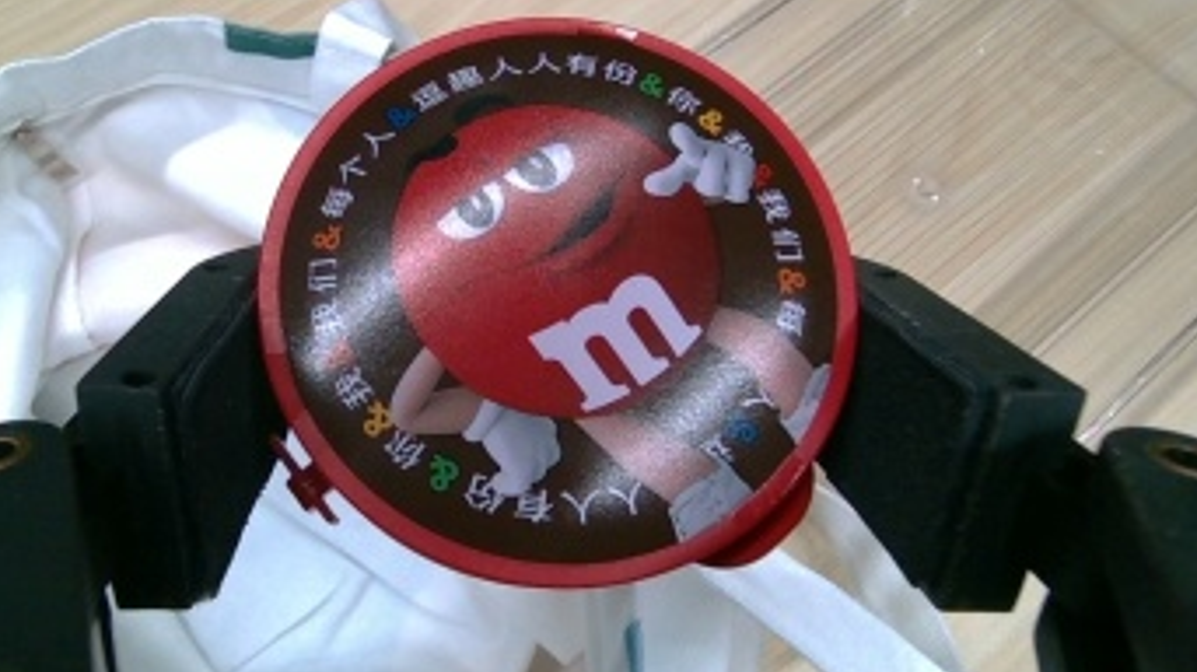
Distance (the white tote bag at column 127, row 145, the round red candy tin at column 558, row 288) (mm) = 256
the round red candy tin width, estimated (mm) = 68
measured depth of the round red candy tin (mm) = 87
